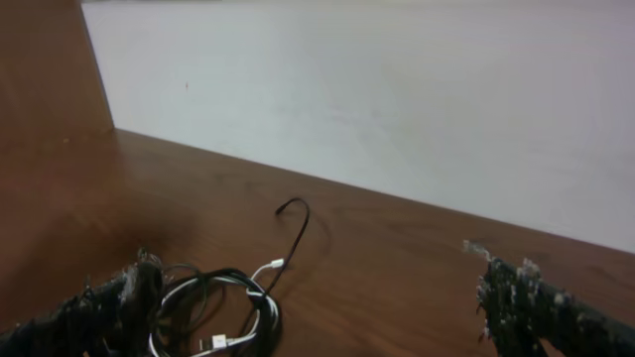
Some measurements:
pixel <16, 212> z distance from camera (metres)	0.59
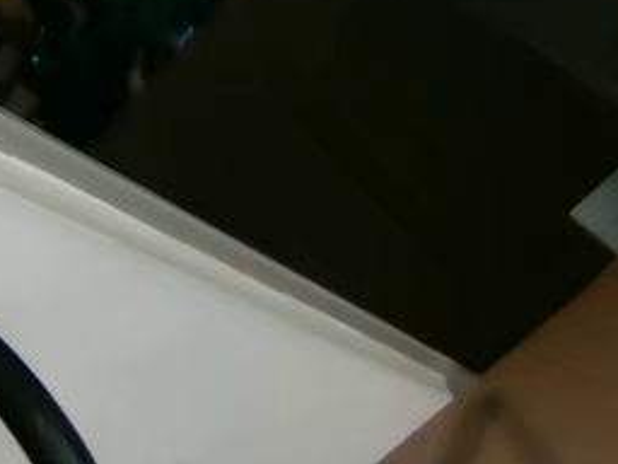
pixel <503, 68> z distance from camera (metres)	0.84
